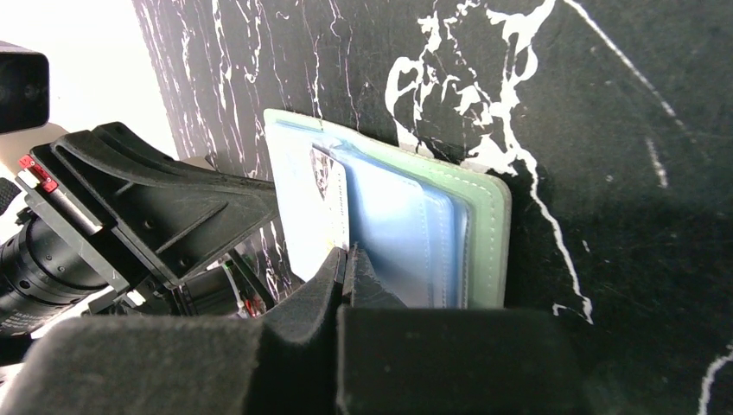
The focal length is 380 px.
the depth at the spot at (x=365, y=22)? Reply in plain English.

The camera is separated from the spot at (x=365, y=22) by 0.124 m.

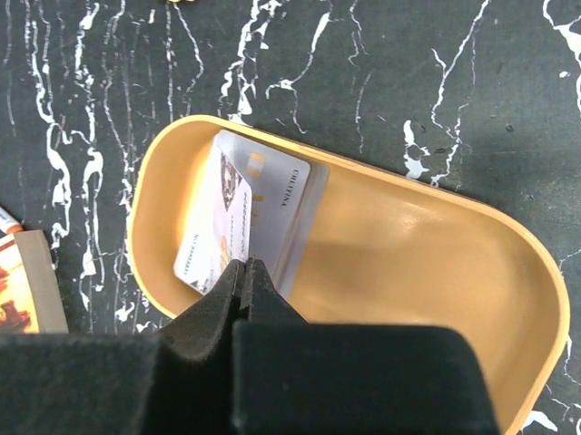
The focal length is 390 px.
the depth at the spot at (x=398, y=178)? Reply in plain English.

The camera is separated from the spot at (x=398, y=178) by 0.146 m.

